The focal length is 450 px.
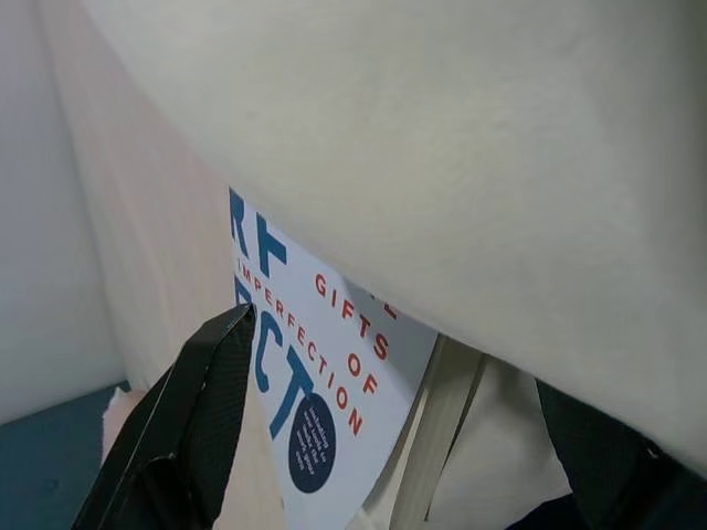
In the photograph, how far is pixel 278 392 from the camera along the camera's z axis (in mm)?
193

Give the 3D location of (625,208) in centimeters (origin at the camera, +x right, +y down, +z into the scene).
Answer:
(3.5, -0.7, 5.7)

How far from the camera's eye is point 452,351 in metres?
0.10

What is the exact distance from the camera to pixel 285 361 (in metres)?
0.18

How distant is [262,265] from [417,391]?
0.10 m

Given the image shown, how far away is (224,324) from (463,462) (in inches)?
3.01

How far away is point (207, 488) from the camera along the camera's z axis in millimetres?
73

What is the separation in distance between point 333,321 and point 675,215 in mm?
101

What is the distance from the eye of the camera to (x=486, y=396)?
0.363 ft

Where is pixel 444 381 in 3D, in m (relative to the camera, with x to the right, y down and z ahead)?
(0.022, 0.029, 0.103)

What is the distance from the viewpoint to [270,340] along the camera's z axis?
7.65 inches

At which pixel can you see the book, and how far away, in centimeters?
[322, 387], 15.5 centimeters

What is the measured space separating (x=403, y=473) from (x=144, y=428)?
0.239ft

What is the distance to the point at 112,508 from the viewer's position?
59 millimetres

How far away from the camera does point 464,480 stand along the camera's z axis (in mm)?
124

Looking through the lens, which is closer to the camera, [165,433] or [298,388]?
[165,433]

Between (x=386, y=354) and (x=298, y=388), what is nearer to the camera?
(x=386, y=354)
